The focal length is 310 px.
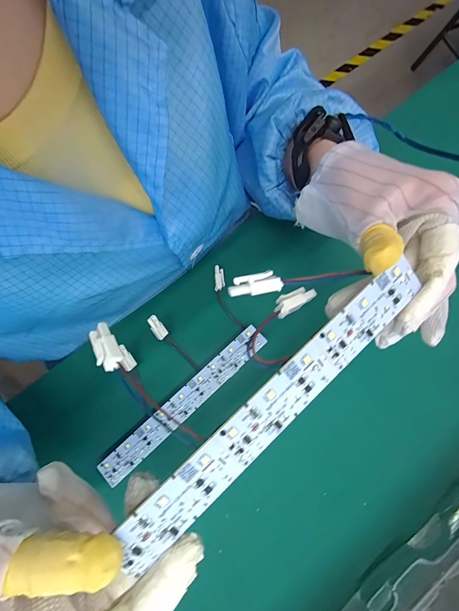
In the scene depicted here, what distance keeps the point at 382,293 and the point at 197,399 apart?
20.2 centimetres

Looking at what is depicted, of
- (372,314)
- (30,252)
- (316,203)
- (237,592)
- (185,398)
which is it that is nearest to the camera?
(372,314)

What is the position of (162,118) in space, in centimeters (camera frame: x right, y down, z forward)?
(-3.5, -10.0, 17.4)

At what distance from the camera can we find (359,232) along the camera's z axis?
0.558ft

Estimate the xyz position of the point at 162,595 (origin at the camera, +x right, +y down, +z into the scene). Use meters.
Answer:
(-0.027, 0.119, 0.123)

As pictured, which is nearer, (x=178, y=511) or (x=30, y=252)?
(x=178, y=511)

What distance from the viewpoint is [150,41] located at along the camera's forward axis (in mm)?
164

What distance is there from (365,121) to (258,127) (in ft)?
0.338

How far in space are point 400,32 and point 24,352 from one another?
82.75 inches

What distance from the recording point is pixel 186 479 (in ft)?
0.435

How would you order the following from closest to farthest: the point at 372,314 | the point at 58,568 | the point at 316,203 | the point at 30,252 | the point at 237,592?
the point at 58,568, the point at 372,314, the point at 30,252, the point at 316,203, the point at 237,592

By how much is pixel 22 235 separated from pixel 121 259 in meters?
0.059

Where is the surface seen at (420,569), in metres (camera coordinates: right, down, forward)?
(0.154, 0.213, 0.231)

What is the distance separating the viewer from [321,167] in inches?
8.43

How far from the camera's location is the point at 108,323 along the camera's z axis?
33.0 cm

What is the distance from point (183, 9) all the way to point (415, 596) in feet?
1.438

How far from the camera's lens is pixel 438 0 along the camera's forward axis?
1539mm

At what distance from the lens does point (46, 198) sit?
0.172 meters

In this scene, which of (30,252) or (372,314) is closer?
(372,314)

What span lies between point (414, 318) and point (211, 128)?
0.176 metres

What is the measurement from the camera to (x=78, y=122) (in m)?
0.182

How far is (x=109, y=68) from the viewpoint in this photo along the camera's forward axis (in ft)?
0.513

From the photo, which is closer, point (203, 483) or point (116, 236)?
point (203, 483)
